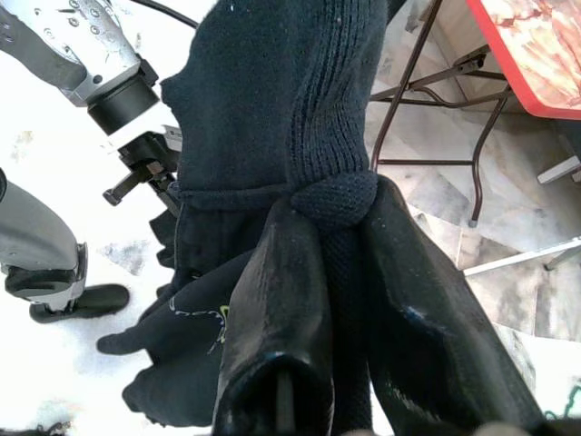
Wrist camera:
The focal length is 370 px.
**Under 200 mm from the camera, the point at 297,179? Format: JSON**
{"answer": true}

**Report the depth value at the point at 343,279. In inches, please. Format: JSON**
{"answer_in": 3}

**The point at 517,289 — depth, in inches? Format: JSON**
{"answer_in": 48}

